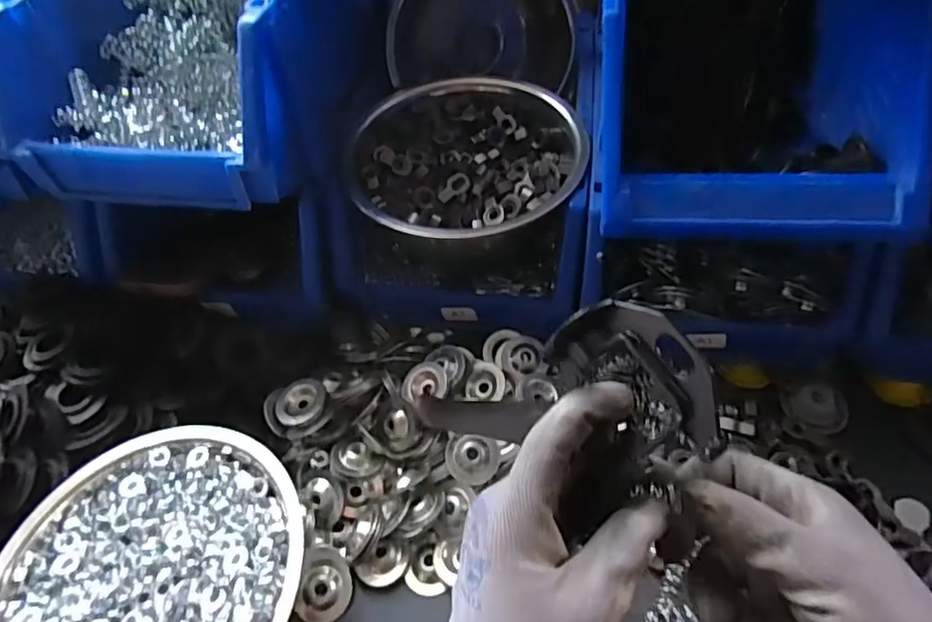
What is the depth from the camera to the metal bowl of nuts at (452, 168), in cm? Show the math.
Opposite edges: (344, 173), (588, 138)
Physical span across the line of sight ≈ 20.8 cm
Span in the image = √((588 - 344)² + (173 - 138)²) = 246 px
Focal length ≈ 590 px
Distance = focal length × physical span / span in the image = 590 × 20.8 / 246 = 49.9 cm
